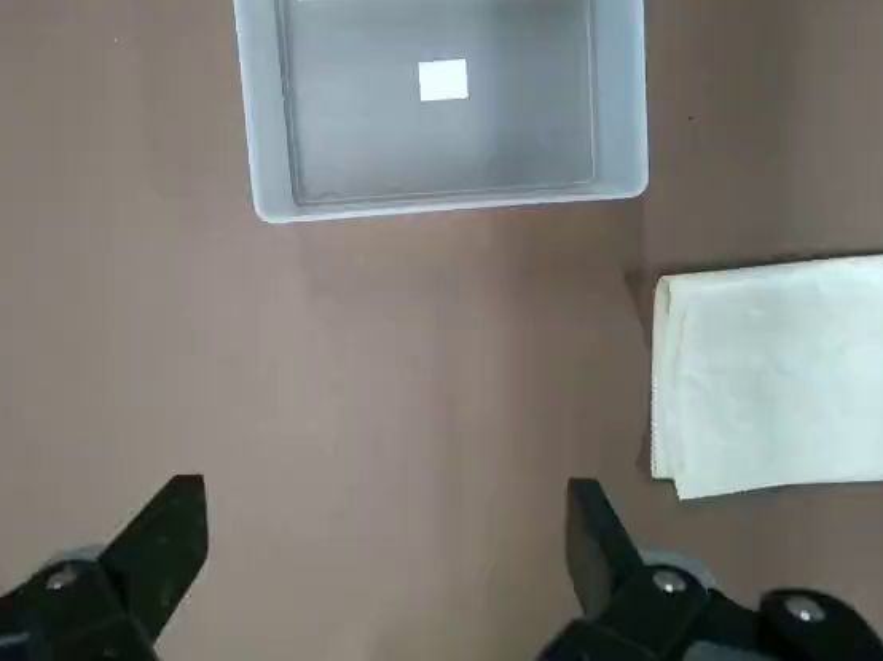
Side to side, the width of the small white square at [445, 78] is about 4.7 cm.
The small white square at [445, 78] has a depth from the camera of 59.0 cm.
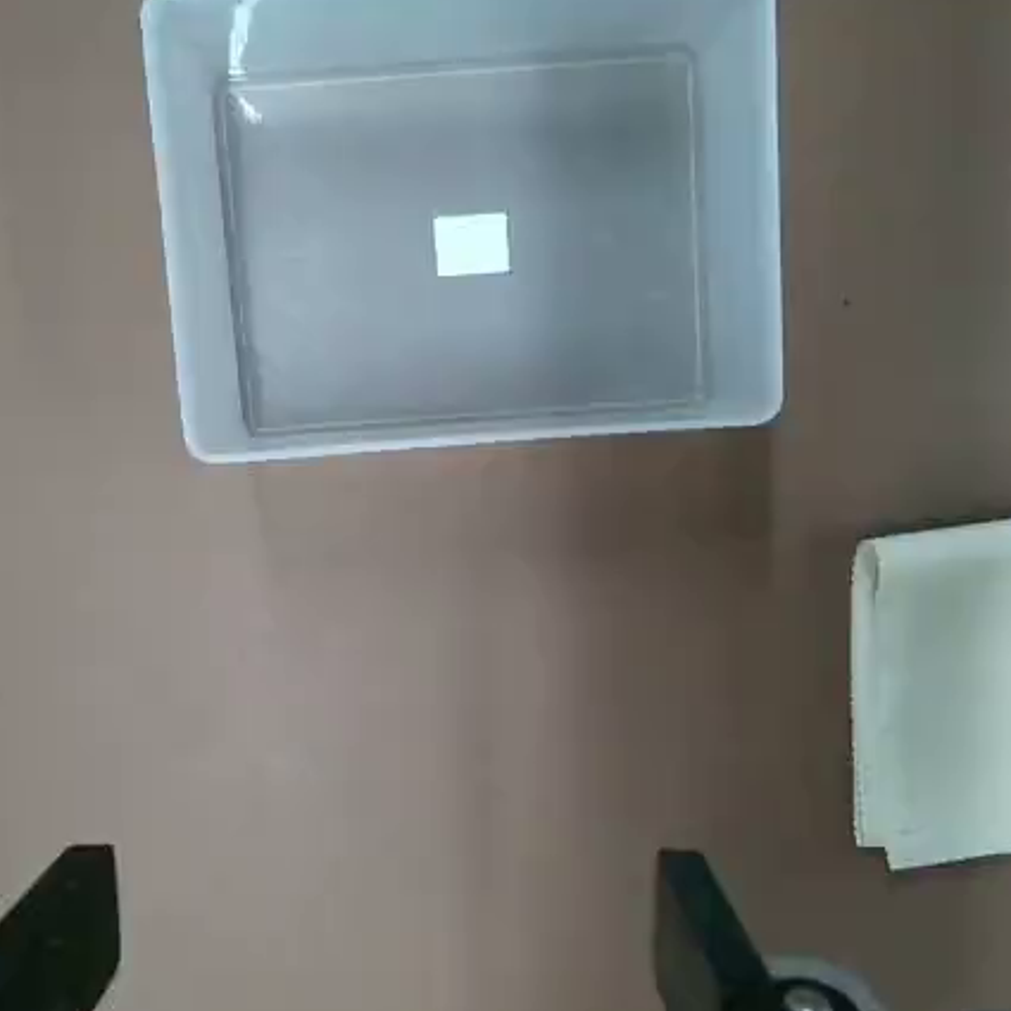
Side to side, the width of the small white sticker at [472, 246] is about 4.6 cm.
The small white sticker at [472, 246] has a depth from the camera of 58.0 cm.
